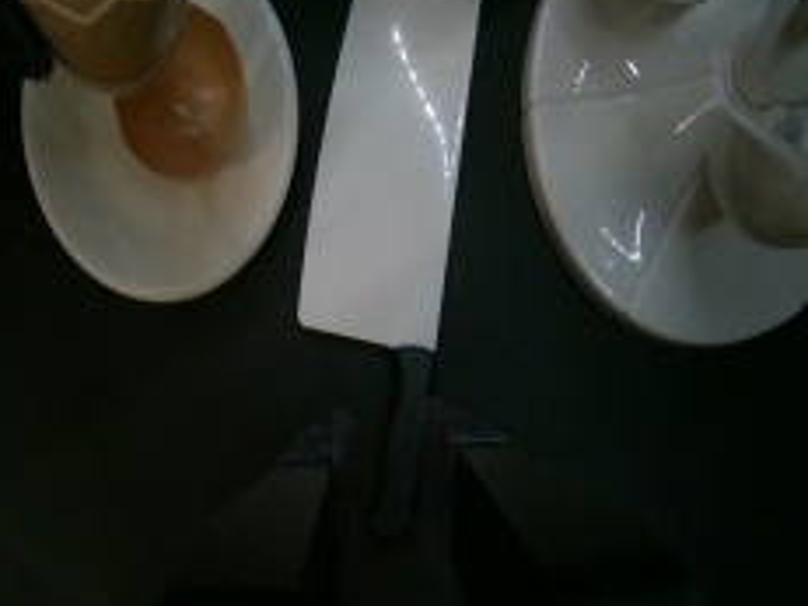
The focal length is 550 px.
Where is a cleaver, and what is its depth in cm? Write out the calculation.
Location: (390, 159)
Edges: (309, 241), (444, 258)
Span in the image = sqrt((444 - 309)^2 + (258 - 241)^2) = 136 px
Actual span: about 5.2 cm
Distance = focal length * actual span / span in the image = 550 * 5.2 / 136 = 21.0 cm
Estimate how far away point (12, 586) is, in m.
0.21
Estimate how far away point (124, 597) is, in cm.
21.4
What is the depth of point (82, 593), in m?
0.21
